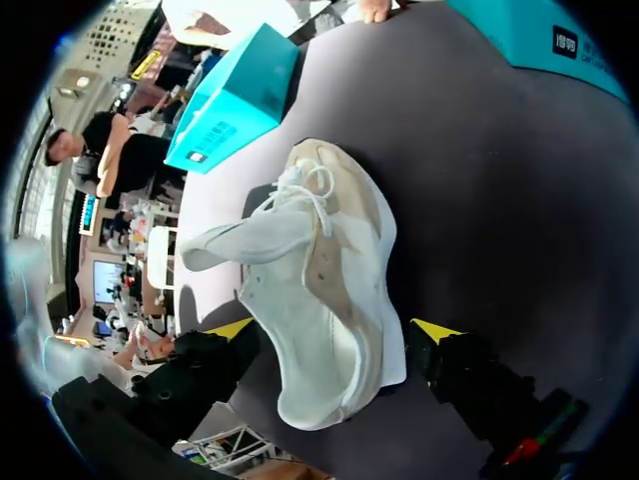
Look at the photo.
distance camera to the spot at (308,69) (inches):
13.0
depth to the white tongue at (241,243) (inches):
3.8
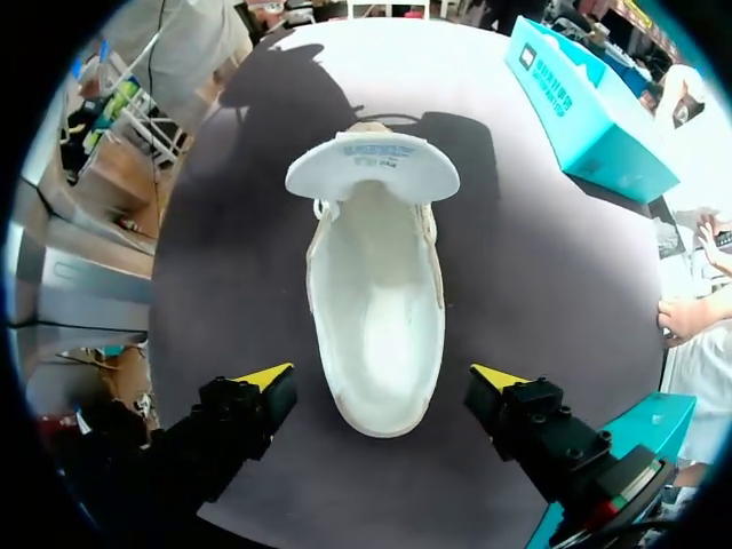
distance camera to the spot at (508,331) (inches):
9.3
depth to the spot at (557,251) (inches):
9.8
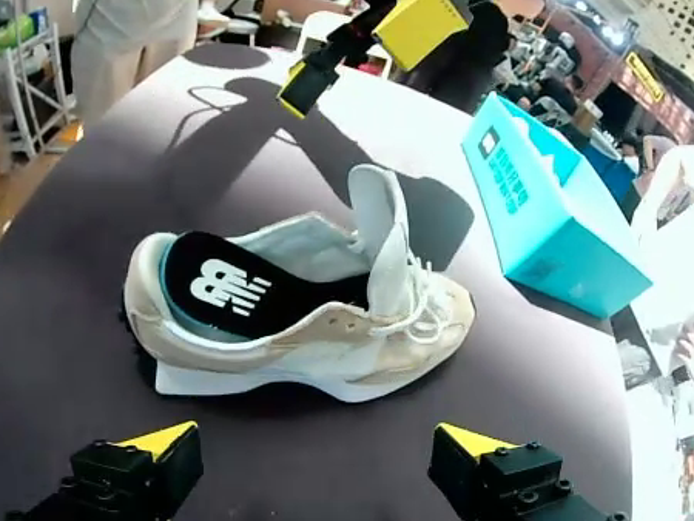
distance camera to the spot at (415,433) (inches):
9.9
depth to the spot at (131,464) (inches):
2.1
